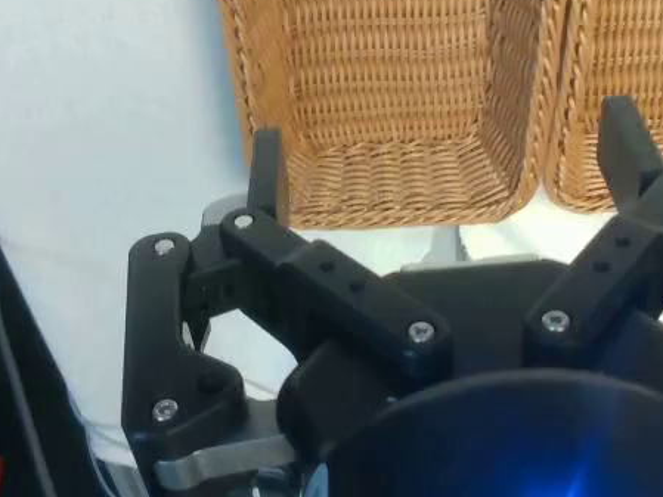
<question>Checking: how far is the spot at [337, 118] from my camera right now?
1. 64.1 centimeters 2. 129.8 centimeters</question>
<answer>1. 64.1 centimeters</answer>
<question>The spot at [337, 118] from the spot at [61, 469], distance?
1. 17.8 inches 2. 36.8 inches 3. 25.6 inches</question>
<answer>3. 25.6 inches</answer>
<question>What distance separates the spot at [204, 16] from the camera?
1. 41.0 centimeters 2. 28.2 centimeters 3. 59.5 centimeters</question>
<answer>3. 59.5 centimeters</answer>
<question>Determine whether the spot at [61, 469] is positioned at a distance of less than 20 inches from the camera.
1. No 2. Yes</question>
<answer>1. No</answer>
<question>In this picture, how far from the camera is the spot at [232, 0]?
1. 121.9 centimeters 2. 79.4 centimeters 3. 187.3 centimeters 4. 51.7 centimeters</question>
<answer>4. 51.7 centimeters</answer>
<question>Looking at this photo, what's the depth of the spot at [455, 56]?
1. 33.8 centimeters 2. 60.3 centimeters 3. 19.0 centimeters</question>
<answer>2. 60.3 centimeters</answer>
